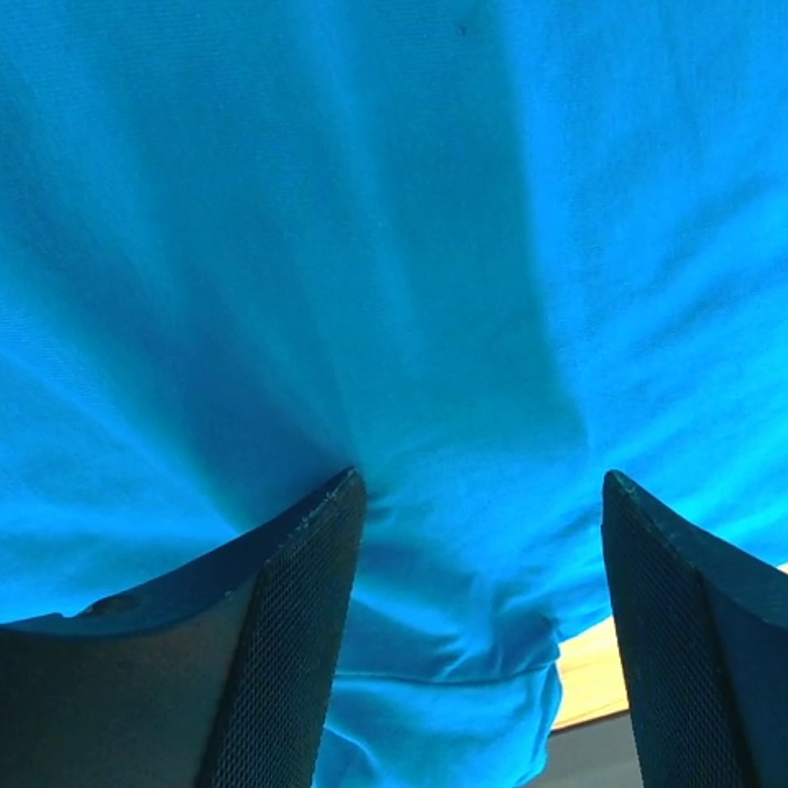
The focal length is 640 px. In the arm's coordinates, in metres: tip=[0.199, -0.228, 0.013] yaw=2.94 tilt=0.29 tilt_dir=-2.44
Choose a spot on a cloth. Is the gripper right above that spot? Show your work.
Cloth: at (440, 247)
Going straight down, the gripper lands at: (476, 474)
Gap right in the image ≈ -0.007 m
Gap up in the image ≈ 0.058 m
Image right, in the arm's axes = (cos(yaw), sin(yaw)) = (cos(2.94), sin(2.94)) = (-0.980, 0.200)
Image up, in the arm's axes = (-sin(yaw), cos(yaw)) = (-0.200, -0.980)
Move = gap right × image right + gap up × image up = -0.007 × (-0.980, 0.200) + 0.058 × (-0.200, -0.980) = (-0.005, -0.058) m
Goal = tip + move = (0.199, -0.228) + (-0.005, -0.058) = (0.194, -0.286) m
Distance to move = √((-0.005)² + (-0.058)²) = 0.058 m
Lined up (within 0.02 m)? 0.058 ≥ 0.02, so no
